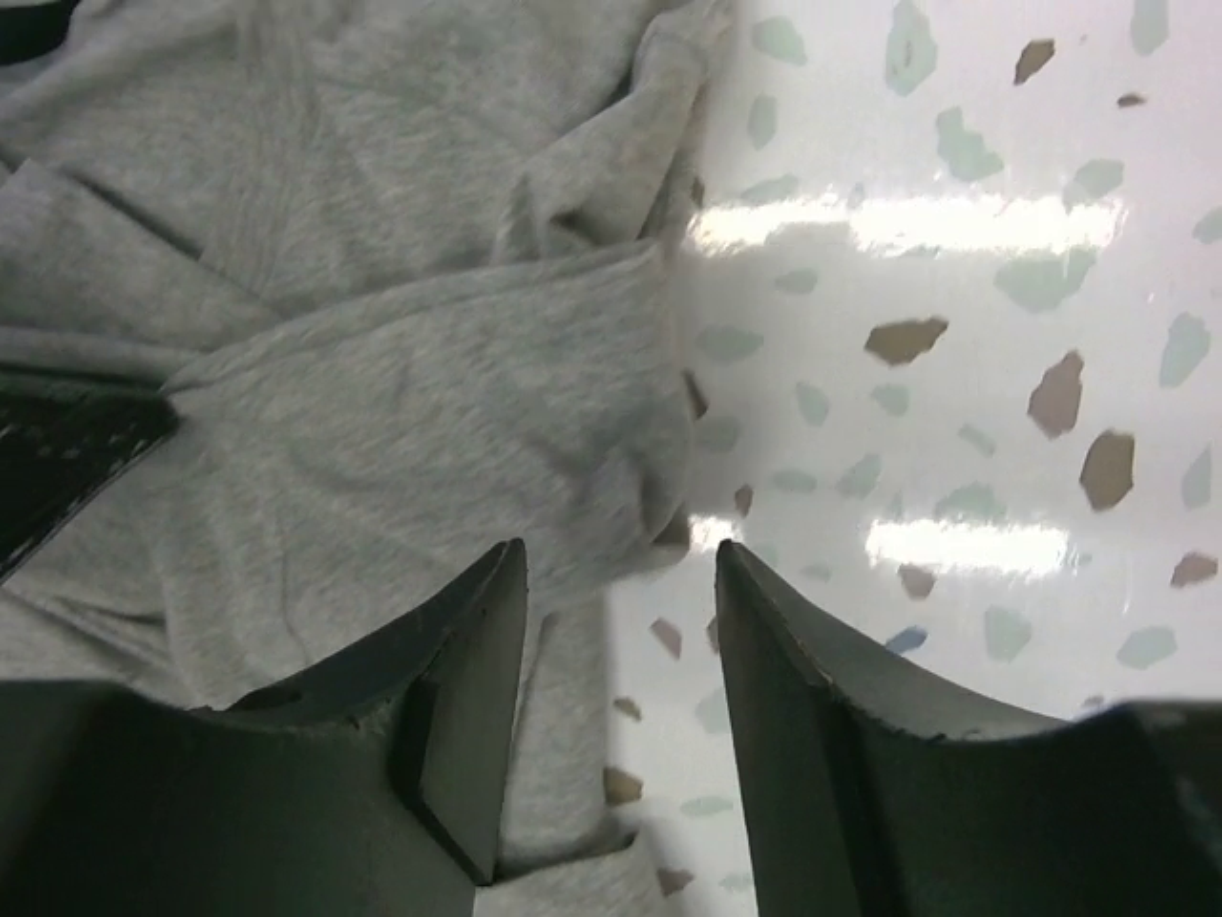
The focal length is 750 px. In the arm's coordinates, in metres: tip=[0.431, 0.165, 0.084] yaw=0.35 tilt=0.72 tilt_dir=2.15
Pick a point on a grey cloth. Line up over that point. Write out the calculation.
Grey cloth: at (371, 228)
Where the gripper would land: (639, 532)
Error right in the image ≈ -0.076 m
Error up in the image ≈ 0.071 m
Image right, in the arm's axes = (cos(yaw), sin(yaw)) = (cos(0.35), sin(0.35)) = (0.939, 0.343)
Image up, in the arm's axes = (-sin(yaw), cos(yaw)) = (-0.343, 0.939)
Move = error right * image right + error up * image up = -0.076 * (0.939, 0.343) + 0.071 * (-0.343, 0.939) = (-0.096, 0.041) m
New position = tip + move = (0.431, 0.165) + (-0.096, 0.041) = (0.335, 0.206) m
Length of the move = sqrt((-0.096)^2 + 0.041^2) = 0.104 m
Lined up before the move (within 0.02 m)? 0.104 >= 0.02, so no
